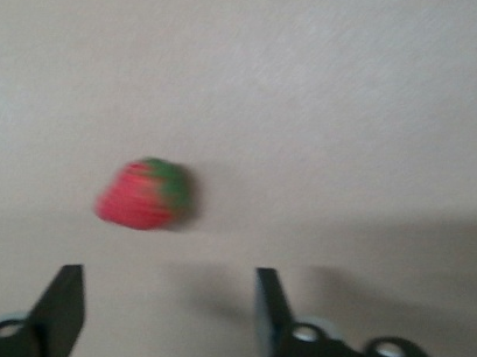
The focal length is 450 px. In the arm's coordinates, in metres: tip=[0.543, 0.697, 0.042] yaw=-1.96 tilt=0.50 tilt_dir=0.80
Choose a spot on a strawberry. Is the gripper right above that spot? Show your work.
Strawberry: at (140, 195)
Where the gripper would land: (217, 264)
Offset right in the picture ≈ -0.026 m
Offset up in the picture ≈ 0.032 m
Picture right, in the arm's axes = (cos(yaw), sin(yaw)) = (cos(-1.96), sin(-1.96)) = (-0.379, -0.925)
Picture up, in the arm's axes = (-sin(yaw), cos(yaw)) = (0.925, -0.379)
Move = offset right * picture right + offset up * picture up = -0.026 * (-0.379, -0.925) + 0.032 * (0.925, -0.379) = (0.039, 0.012) m
New position = tip + move = (0.543, 0.697) + (0.039, 0.012) = (0.582, 0.709) m
Distance to move = sqrt(0.039^2 + 0.012^2) = 0.041 m
Lined up (within 0.02 m)? 0.041 >= 0.02, so no
